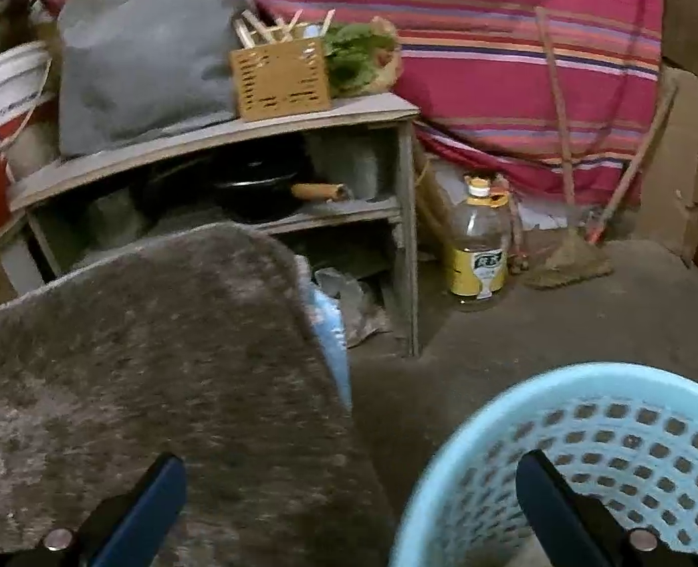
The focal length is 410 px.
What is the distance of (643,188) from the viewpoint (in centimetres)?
121.0

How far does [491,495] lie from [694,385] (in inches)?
5.88

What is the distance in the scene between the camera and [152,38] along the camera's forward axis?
58.5cm

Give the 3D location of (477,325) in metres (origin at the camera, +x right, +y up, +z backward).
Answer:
(0.323, -0.101, -1.004)

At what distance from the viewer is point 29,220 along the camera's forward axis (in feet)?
2.064

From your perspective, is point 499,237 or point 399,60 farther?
point 499,237

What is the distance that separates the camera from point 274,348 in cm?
26.1

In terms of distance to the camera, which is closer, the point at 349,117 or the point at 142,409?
the point at 142,409

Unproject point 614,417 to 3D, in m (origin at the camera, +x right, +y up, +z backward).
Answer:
(0.168, -0.079, -0.211)

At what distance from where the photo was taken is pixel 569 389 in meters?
0.202

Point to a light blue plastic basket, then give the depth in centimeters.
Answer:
[648, 404], 19.8 centimeters

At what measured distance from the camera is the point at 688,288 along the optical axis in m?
1.053

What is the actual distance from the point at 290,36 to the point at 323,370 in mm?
601

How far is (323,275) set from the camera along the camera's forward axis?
92.0cm

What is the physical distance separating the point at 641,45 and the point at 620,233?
0.707 m

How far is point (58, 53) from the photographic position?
737 millimetres

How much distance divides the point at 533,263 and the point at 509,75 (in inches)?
22.22

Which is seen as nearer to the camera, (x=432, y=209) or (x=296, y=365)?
(x=296, y=365)
